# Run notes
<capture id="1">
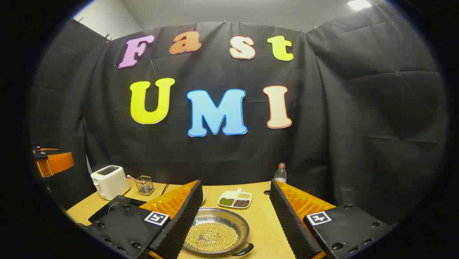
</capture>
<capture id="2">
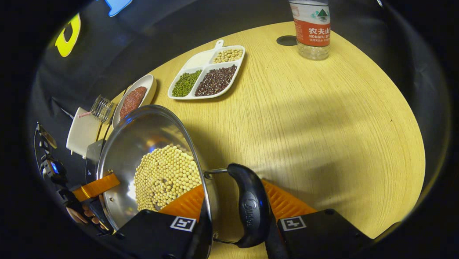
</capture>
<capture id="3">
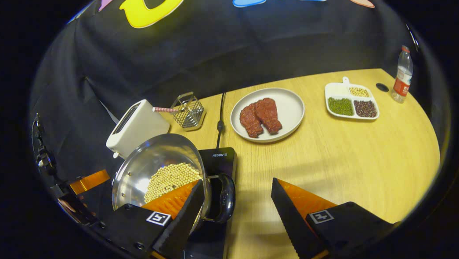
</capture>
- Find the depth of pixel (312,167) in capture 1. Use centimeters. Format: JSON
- {"answer_cm": 85.5}
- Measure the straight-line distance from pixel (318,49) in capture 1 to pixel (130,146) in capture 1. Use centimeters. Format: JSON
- {"answer_cm": 159.8}
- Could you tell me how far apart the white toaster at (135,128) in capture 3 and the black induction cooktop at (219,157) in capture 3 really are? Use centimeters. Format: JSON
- {"answer_cm": 29.2}
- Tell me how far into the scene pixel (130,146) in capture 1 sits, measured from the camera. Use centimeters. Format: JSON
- {"answer_cm": 78.5}
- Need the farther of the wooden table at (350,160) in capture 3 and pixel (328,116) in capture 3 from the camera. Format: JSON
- {"answer": "pixel (328,116) in capture 3"}
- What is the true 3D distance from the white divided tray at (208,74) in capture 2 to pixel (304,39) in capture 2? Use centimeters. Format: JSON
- {"answer_cm": 19.8}
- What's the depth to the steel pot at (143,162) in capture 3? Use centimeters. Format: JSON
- {"answer_cm": 27.7}
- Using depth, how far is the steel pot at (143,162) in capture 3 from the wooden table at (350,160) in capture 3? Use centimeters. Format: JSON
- {"answer_cm": 45.2}
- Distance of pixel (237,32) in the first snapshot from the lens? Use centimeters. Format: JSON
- {"answer_cm": 80.4}
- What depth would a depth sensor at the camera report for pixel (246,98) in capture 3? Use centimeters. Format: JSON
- {"answer_cm": 43.6}
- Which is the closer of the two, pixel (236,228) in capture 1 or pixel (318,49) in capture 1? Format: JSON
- {"answer": "pixel (236,228) in capture 1"}
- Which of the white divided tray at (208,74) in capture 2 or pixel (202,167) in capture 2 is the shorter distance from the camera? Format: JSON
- {"answer": "pixel (202,167) in capture 2"}
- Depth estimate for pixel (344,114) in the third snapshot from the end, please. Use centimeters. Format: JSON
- {"answer_cm": 64.8}
